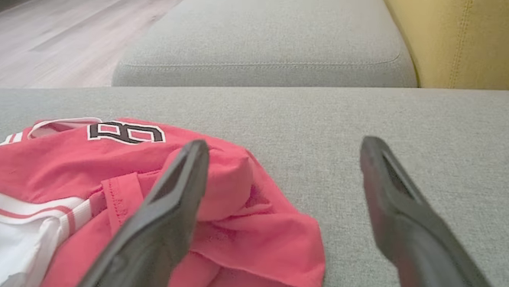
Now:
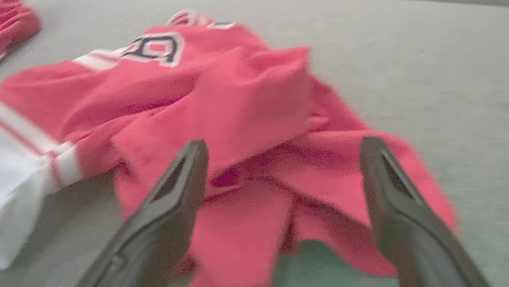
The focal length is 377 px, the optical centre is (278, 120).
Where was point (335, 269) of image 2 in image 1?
out of view
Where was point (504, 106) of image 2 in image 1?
[296, 168]
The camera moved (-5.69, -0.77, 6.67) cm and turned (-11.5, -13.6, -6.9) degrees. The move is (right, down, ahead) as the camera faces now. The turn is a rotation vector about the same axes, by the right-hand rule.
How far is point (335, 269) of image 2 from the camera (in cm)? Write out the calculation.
Match in image 1: out of view, so can't triangulate
Depth ≈ 17.9 cm
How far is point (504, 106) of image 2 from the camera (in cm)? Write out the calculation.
Match in image 1: (296, 168)
Lens distortion: small
Without the rotation = (296, 168) rotated by (11.5, 13.6, 6.9) degrees = (387, 100)
Disparity in x = 387 − 504 = -117 px
Pixels from centre = 387 − 278 = 109 px
Depth = (focal length × move right − pixels from centre × move ahead) ÷ disparity = (377 × (-5.69) − 109 × 6.67) ÷ (-117) = (-2145.13 − 727.03) ÷ (-117) = -2872.16 ÷ (-117) = 24.5 cm
